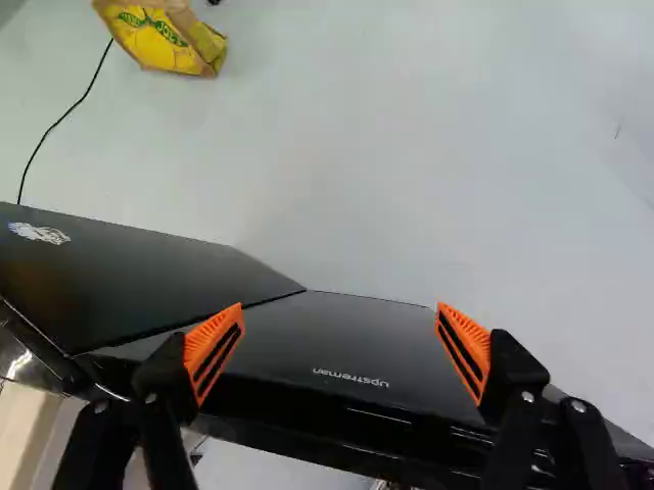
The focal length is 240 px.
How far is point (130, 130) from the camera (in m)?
1.17
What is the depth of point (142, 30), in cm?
98.4
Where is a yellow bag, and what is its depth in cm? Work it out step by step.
Pixel: (161, 33)
Edges: (114, 38), (225, 38)
Size in the image = 225 - 114 = 111 px
Actual size ≈ 48.9 cm
Distance = focal length · actual size / size in the image = 240 · 48.9 / 111 = 105.7 cm
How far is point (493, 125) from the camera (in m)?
0.94
